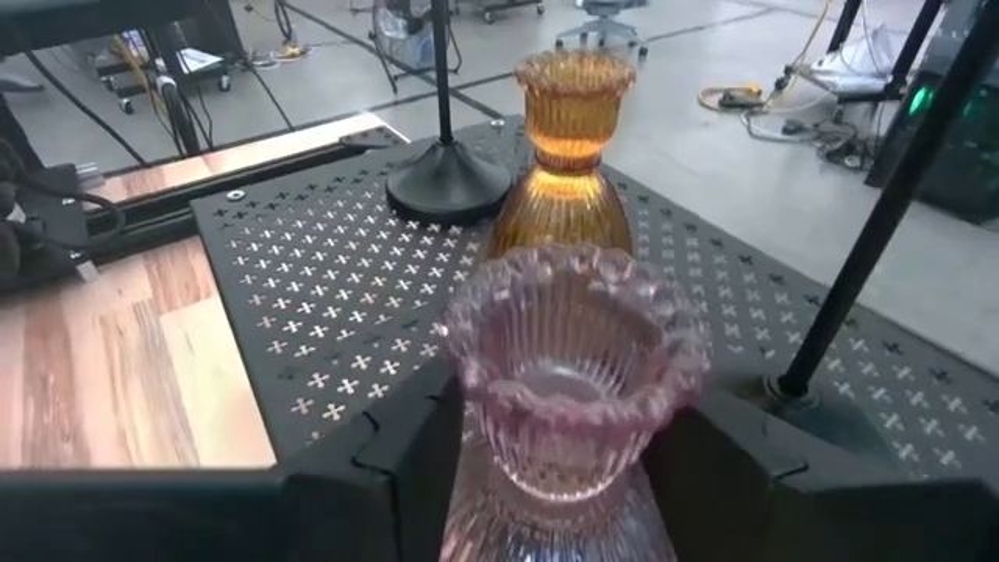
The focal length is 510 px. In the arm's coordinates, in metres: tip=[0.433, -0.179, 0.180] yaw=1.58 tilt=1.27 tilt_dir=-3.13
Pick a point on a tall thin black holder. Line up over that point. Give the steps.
Tall thin black holder: at (448, 186)
Where the gripper would land: (550, 369)
Offset right in the picture ≈ -0.038 m
Offset up in the picture ≈ 0.154 m
Picture right, in the arm's axes = (cos(yaw), sin(yaw)) = (cos(1.58), sin(1.58)) = (-0.009, 1.000)
Picture up, in the arm's axes = (-sin(yaw), cos(yaw)) = (-1.000, -0.009)
Move = offset right * picture right + offset up * picture up = -0.038 * (-0.009, 1.000) + 0.154 * (-1.000, -0.009) = (-0.154, -0.039) m
Goal = tip + move = (0.433, -0.179) + (-0.154, -0.039) = (0.279, -0.218) m
Length of the move = sqrt((-0.154)^2 + (-0.039)^2) = 0.159 m
Lined up already (within 0.02 m)? 0.159 >= 0.02, so no
